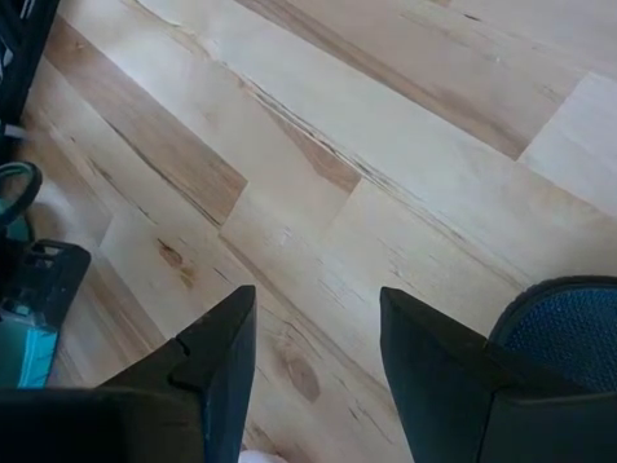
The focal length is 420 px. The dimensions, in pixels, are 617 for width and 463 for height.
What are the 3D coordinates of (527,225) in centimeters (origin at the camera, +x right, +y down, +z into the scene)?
(9.3, -0.2, 18.4)

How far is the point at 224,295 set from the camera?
0.274 metres

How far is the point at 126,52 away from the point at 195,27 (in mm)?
83

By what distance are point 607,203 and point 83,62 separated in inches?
16.11

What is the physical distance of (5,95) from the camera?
413 millimetres

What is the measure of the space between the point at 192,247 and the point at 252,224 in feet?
0.185

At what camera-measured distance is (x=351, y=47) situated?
231 millimetres

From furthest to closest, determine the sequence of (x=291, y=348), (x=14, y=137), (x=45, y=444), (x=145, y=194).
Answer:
(x=14, y=137), (x=145, y=194), (x=291, y=348), (x=45, y=444)

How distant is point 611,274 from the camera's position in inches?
6.63

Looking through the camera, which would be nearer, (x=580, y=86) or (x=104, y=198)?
(x=580, y=86)

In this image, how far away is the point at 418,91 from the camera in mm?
211

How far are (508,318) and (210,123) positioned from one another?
0.717 ft

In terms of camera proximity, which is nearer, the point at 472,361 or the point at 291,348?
the point at 472,361

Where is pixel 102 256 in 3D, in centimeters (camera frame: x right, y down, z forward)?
(-17.5, 2.1, 34.6)

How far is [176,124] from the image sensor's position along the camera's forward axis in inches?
11.94

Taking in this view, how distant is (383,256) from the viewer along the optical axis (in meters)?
0.217

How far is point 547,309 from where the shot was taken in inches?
5.85

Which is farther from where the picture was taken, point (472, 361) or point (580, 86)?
point (580, 86)

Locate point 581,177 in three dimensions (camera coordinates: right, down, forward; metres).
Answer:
(0.110, -0.022, 0.175)

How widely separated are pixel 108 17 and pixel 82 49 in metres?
0.044

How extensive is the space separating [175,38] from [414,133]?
0.204m

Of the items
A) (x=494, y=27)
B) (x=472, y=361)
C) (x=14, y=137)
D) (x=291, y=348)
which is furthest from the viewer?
(x=14, y=137)

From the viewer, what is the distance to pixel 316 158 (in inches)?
9.45
